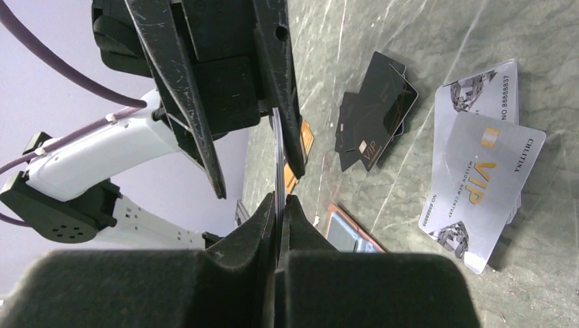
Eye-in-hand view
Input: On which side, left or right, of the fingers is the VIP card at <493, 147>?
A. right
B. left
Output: A
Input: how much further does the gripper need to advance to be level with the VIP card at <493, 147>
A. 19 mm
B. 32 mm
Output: B
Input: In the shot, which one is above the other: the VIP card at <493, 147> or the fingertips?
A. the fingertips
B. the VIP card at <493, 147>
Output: B
